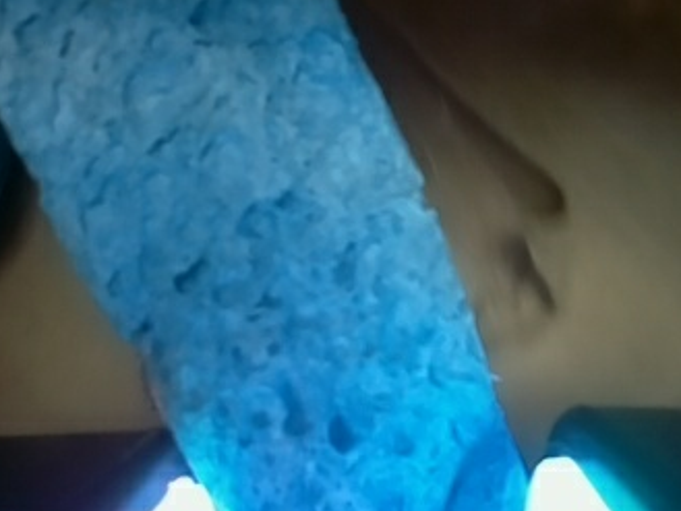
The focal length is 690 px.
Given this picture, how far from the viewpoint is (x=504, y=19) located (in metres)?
0.110

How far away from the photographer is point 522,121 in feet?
0.363

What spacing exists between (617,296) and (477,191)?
29 mm

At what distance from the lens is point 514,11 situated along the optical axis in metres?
0.110

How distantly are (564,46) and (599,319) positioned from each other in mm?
45

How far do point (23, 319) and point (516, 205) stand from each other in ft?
0.264

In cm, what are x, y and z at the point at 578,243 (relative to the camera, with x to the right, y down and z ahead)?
(3.9, -0.2, 11.1)

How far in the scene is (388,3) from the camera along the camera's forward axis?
10.9 cm

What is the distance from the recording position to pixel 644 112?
0.110 m

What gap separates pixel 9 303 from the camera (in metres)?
0.107

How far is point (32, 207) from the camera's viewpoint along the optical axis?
107 millimetres

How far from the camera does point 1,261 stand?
0.107 m

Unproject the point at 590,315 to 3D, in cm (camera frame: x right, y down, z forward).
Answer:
(4.1, 1.0, 11.1)

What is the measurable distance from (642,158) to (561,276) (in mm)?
23

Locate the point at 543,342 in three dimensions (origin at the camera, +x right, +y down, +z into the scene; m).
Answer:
(0.033, 0.014, 0.111)

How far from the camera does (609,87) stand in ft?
0.361
